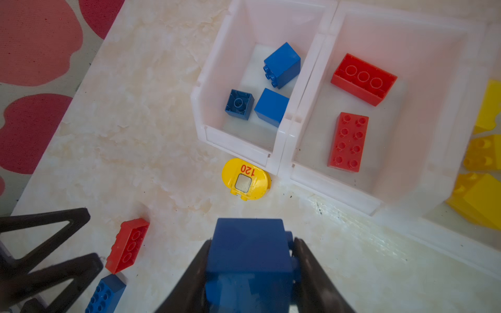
Along the image's vertical axis, the small red lego at column 131, row 235 is displaced from the blue lego at column 282, row 63 in this direction: down.
Vertical direction of the small red lego at column 131, row 235 from the blue brick at column 270, row 108 in the frame: down
Left/right direction to push the small red lego at column 131, row 235 to the blue brick at column 270, row 108: right.
To place the blue lego at column 282, row 63 at the small red lego at column 131, row 235, the robot would have to move it horizontally to the left in the image.
